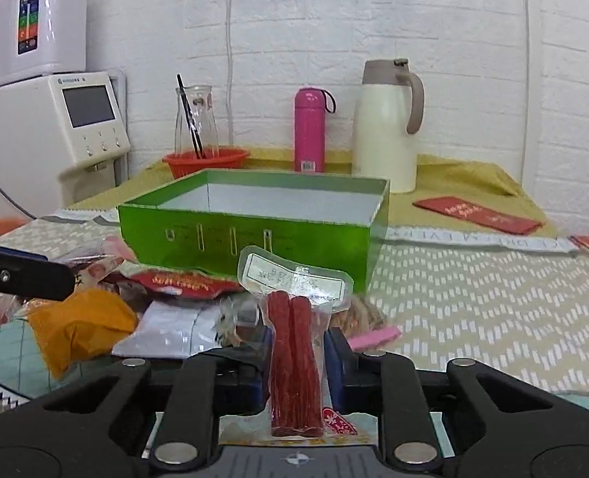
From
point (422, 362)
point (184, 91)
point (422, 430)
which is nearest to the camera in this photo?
point (422, 430)

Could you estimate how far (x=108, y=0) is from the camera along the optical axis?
34.17 inches

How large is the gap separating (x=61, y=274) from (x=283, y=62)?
0.808 m

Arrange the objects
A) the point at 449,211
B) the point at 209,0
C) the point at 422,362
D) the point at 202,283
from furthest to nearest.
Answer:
the point at 209,0 → the point at 449,211 → the point at 202,283 → the point at 422,362

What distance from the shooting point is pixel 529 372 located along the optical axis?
249 millimetres

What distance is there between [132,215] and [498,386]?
41.7cm

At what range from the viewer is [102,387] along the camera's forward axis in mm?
78

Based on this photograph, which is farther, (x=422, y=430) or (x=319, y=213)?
(x=319, y=213)

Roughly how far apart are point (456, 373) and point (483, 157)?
843mm

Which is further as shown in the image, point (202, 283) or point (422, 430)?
point (202, 283)

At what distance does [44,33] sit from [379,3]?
0.751 metres

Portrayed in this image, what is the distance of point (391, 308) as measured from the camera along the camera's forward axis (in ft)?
1.145

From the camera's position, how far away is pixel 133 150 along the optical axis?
99.3 cm

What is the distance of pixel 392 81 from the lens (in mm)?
707

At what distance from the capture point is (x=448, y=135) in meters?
0.815

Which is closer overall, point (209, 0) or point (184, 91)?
point (184, 91)

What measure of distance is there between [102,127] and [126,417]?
95.4 cm

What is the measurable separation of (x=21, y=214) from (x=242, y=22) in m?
0.711

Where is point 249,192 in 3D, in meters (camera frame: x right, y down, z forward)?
(-0.066, -0.068, 0.598)

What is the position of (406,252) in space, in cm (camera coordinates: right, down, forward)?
(13.2, 1.6, 47.0)

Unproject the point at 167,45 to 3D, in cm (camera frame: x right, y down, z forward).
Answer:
(-30.9, -47.0, 88.2)

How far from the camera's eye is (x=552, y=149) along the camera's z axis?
2.490 feet

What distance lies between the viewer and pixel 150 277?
351mm
